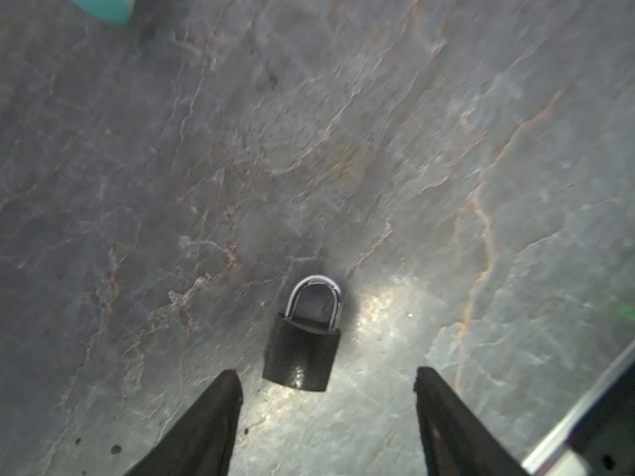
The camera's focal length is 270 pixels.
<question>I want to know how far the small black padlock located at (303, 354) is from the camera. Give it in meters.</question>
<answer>0.125 meters.</answer>
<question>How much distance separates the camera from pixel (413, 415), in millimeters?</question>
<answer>146 millimeters.</answer>
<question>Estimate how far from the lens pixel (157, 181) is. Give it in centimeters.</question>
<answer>12.7 centimeters.</answer>
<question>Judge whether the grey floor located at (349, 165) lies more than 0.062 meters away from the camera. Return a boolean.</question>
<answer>True</answer>
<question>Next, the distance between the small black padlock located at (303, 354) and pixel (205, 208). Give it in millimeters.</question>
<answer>80 millimeters.</answer>
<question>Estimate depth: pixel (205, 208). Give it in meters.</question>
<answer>0.129 meters.</answer>
